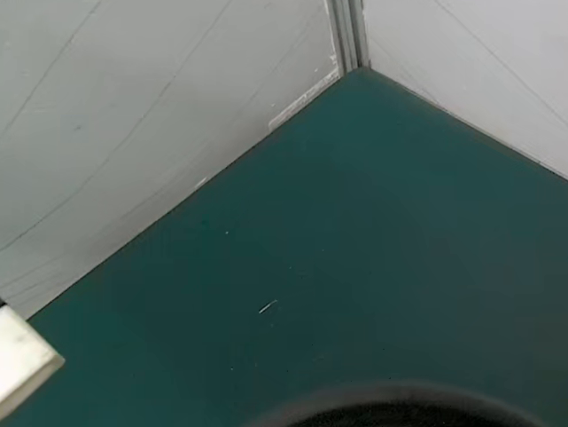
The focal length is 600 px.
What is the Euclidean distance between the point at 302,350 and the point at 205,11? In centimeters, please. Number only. 33.7
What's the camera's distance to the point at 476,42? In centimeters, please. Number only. 62.6
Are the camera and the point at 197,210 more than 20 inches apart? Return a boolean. True
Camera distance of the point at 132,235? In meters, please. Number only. 0.707
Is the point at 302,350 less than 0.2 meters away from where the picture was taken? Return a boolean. False
